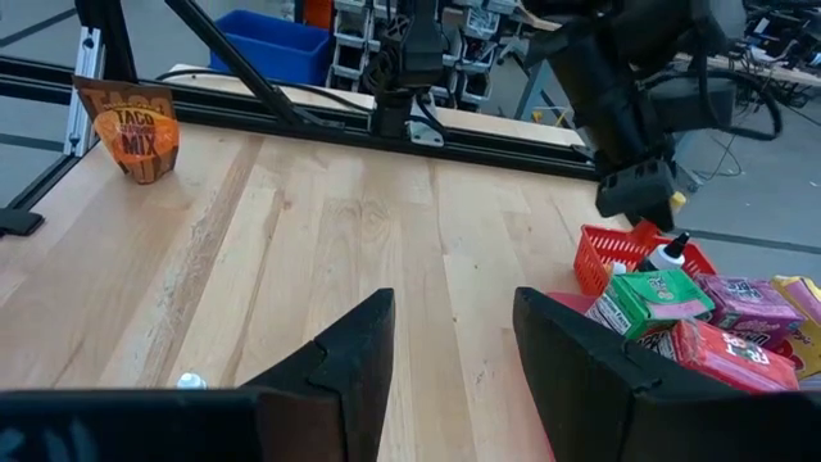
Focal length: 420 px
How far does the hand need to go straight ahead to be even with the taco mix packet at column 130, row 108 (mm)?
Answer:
Approx. 327 millimetres
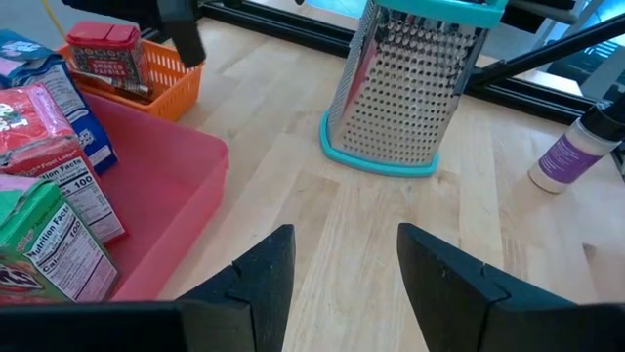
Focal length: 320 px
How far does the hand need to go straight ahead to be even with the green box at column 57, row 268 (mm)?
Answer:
Approx. 58 millimetres
